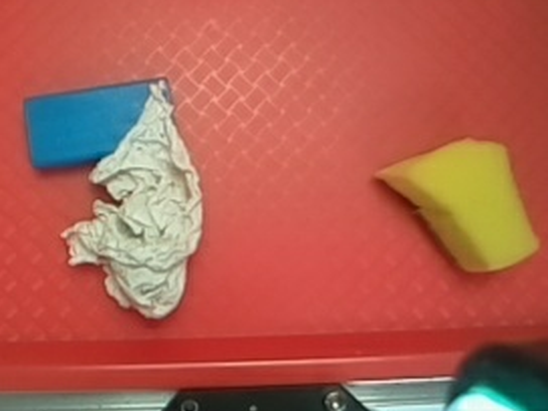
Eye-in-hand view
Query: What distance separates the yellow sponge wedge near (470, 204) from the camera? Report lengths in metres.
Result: Roughly 0.28 m from the viewpoint.
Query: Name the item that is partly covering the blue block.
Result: The crumpled white item
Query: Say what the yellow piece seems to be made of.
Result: Foam or sponge
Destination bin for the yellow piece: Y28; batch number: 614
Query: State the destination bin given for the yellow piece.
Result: The yellow piece should go in bin Y28.
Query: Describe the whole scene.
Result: A red textured surface holds a few items seen from above. On the left, a crumpled white item overlaps a blue rectangular block, and on the right lies an irregular yellow piece. Dark parts, probably belonging to the gripper, show along the bottom edge.
